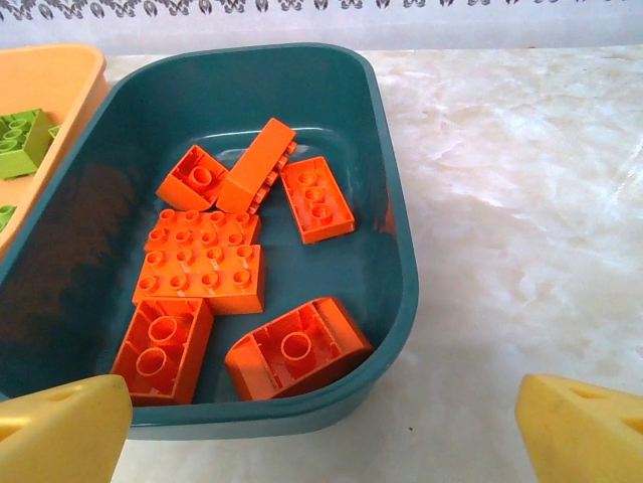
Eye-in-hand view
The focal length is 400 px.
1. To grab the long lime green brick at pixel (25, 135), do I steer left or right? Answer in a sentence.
With the gripper as reference, the long lime green brick at pixel (25, 135) sits to the left.
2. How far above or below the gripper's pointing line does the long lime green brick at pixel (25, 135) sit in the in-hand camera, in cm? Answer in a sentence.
In the tool frame, the up-or-down offset from the tool line to the long lime green brick at pixel (25, 135) is 1.8 centimeters up.
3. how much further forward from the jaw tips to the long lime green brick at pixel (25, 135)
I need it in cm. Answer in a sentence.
Only counting the approach direction, the long lime green brick at pixel (25, 135) is forward of the fingertip plane by 23.9 centimeters.
